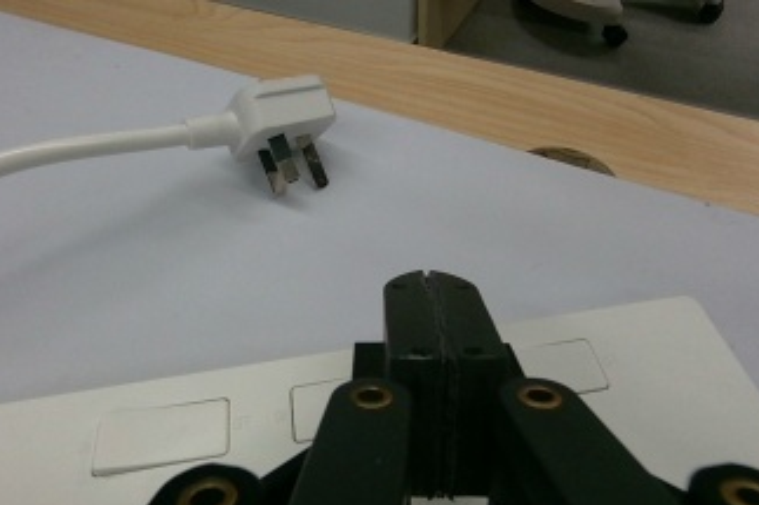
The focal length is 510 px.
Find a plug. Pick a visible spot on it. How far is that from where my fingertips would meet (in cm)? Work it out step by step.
Where the fingertips would meet: pixel (422, 320), depth ~ 11.2 cm
Plug: pixel (278, 116), depth ~ 17.5 cm
Forward = object depth - fingertip depth = 17.5 - 11.2 = 6.3 cm
Right of the fingertips ~ -4.4 cm
Down from the fingertips ~ -6.6 cm
Total distance = sqrt(forward**2 + right**2 + down**2) = sqrt(6.3**2 + (-4.4)**2 + (-6.6)**2) = 10.1 cm
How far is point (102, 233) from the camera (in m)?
0.187
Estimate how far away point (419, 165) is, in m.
0.206
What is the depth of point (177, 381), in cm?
12.1
